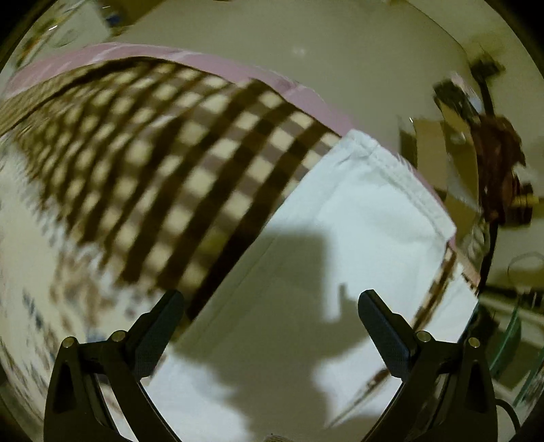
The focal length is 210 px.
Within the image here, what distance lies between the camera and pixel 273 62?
1.960 feet

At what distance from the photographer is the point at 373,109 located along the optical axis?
2.087ft

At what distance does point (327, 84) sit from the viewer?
2.033 ft

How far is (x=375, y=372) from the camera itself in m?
0.15

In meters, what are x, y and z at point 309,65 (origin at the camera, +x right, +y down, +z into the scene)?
(0.153, -0.636, 0.614)

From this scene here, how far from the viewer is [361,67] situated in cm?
63.5

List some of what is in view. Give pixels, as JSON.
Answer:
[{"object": "brown checked blanket", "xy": [163, 176]}, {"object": "white pants", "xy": [357, 210]}]

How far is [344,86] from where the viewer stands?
2.058ft

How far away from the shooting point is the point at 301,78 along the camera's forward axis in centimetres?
61.0

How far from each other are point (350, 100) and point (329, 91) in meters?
0.08

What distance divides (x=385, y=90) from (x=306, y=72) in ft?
1.17

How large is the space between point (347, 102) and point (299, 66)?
232 millimetres

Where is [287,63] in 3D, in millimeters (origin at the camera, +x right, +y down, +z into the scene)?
(67, -626, 604)

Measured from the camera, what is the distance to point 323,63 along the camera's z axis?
62.1 centimetres
